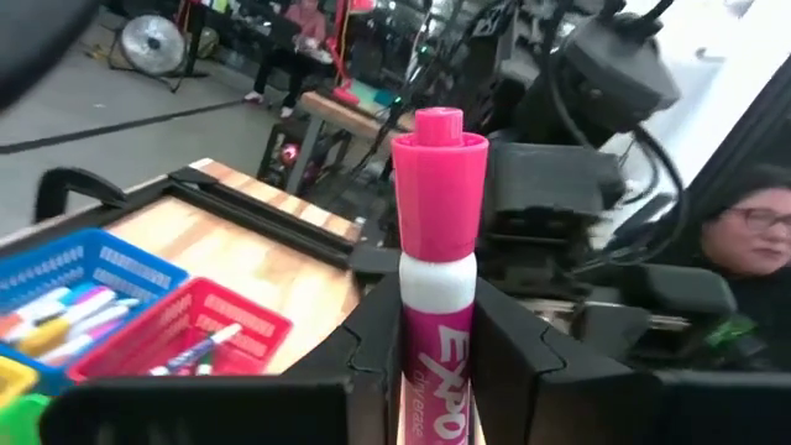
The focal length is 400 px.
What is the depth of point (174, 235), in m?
0.542
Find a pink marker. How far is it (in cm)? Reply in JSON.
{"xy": [438, 153], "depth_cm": 7.0}
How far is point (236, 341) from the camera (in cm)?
41.4
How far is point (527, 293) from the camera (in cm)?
20.6
